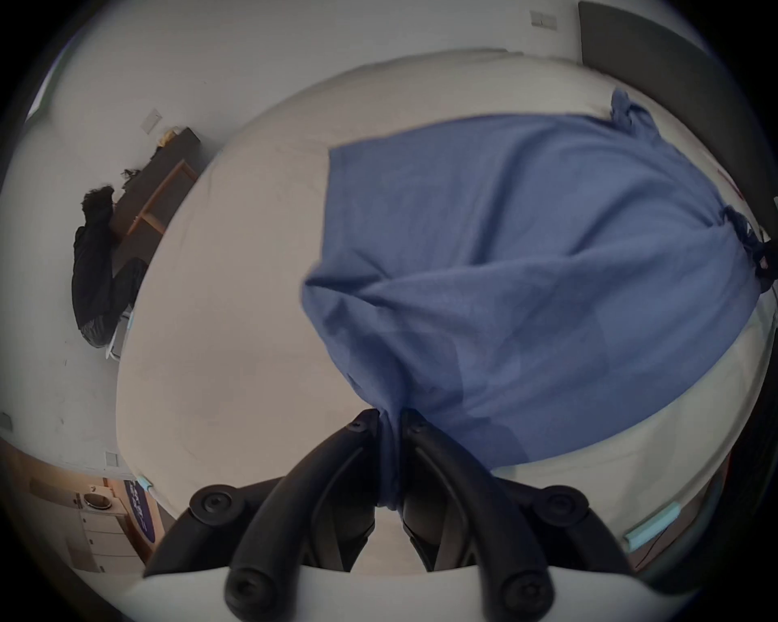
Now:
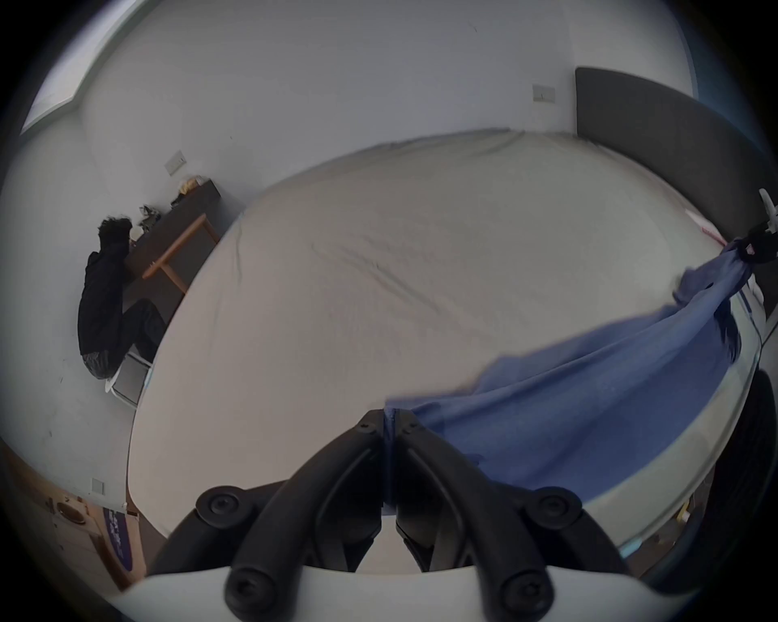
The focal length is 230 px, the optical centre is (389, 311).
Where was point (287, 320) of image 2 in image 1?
[241, 216]
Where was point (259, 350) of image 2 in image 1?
[213, 250]
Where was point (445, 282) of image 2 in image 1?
[408, 147]
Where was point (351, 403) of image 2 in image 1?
[284, 275]
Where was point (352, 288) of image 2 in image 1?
[307, 170]
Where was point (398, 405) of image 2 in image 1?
[335, 268]
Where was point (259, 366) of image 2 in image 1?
[210, 264]
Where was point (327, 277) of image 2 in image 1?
[285, 169]
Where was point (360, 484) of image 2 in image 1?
on the gripper
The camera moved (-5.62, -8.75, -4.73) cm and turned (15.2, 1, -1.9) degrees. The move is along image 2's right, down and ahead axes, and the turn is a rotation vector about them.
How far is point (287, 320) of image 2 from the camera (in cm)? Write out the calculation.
Same point in image 1: (241, 216)
Lens distortion: too large to triangulate
Depth by eye ≈ 35.2 cm
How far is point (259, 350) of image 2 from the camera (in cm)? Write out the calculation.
Same point in image 1: (213, 250)
Lens distortion: too large to triangulate
Depth by eye ≈ 32.7 cm
